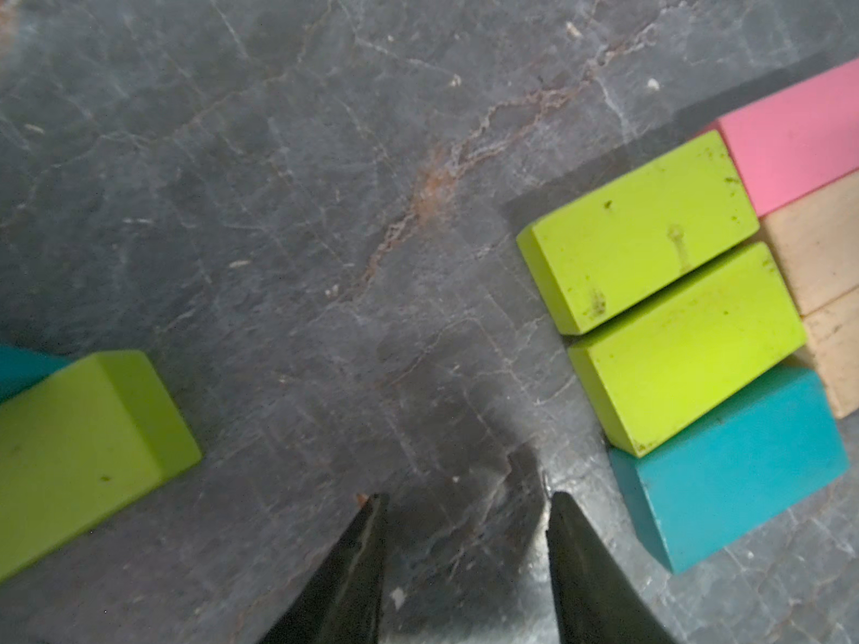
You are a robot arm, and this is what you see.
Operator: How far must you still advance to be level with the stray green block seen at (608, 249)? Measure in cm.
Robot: Around 2.9 cm to go.
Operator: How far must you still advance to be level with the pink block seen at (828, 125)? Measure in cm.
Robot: Around 5.6 cm to go.
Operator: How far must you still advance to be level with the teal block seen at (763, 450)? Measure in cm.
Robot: Around 1.0 cm to go.
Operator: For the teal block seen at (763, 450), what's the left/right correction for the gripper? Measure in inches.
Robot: About 3.2 in to the right, I think.
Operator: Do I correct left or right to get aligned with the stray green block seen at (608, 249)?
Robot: I'm going with right.
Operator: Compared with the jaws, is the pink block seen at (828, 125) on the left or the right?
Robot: right
